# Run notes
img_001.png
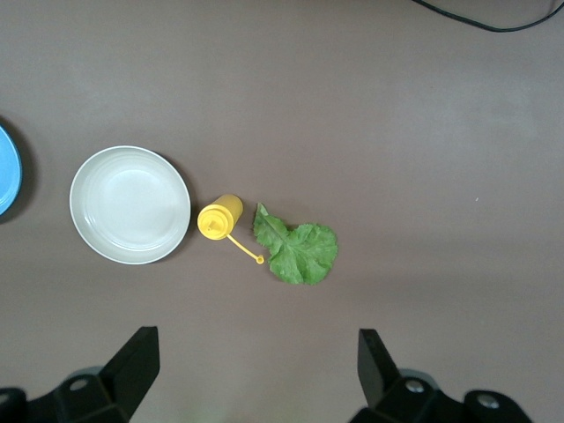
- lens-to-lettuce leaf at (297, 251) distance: 0.58 metres
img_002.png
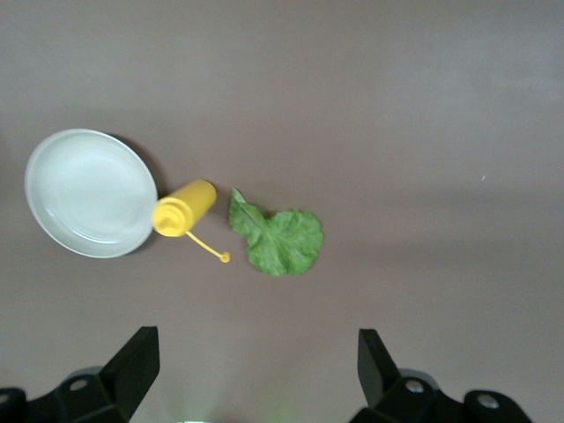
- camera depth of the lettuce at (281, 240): 0.53 metres
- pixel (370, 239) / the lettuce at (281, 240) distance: 0.14 metres
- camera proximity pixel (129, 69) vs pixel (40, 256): Pixel (129, 69)
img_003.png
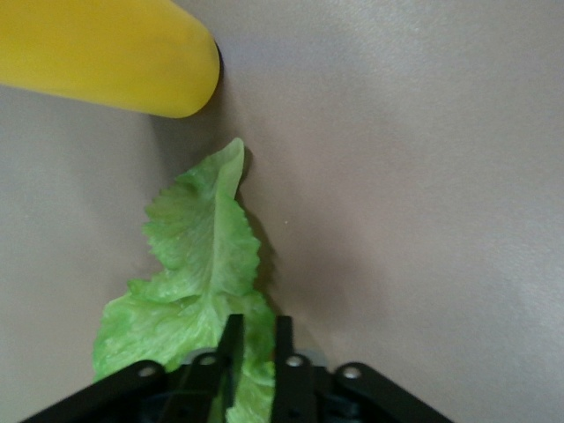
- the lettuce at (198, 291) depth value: 0.17 metres
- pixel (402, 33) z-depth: 0.13 metres
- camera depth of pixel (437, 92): 0.13 metres
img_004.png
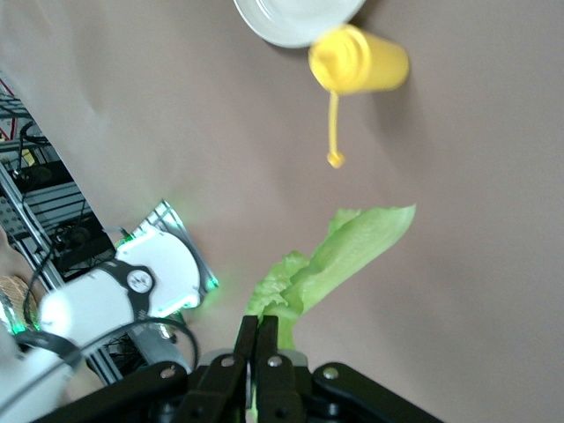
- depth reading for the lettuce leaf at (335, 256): 0.16 metres
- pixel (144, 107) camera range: 0.60 metres
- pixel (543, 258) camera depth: 0.35 metres
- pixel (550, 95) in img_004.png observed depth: 0.30 metres
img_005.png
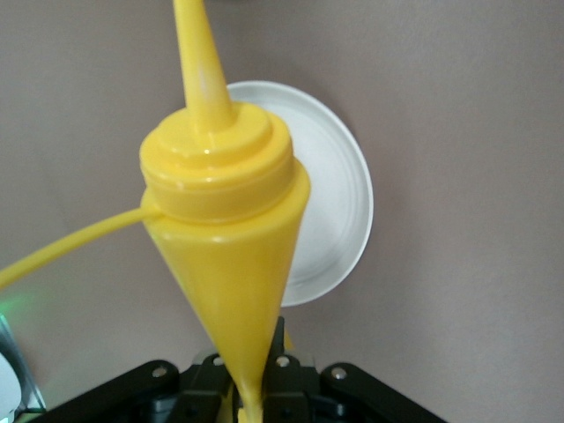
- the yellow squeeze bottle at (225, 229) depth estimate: 0.08 metres
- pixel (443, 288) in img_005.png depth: 0.29 metres
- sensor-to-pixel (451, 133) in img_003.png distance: 0.13 metres
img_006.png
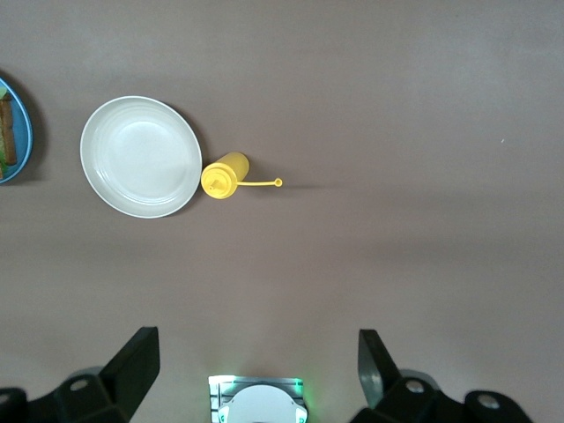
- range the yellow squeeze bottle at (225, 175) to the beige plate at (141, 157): 0.22 metres
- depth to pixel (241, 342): 0.68 metres
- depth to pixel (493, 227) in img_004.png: 0.36 metres
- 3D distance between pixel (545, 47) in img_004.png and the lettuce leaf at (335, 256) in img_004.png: 0.30 metres
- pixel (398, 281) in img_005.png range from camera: 0.30 metres
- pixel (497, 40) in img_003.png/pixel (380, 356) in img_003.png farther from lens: Pixel (380, 356) in img_003.png
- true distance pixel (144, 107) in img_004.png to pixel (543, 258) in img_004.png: 0.62 metres
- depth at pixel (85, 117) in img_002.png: 0.50 metres
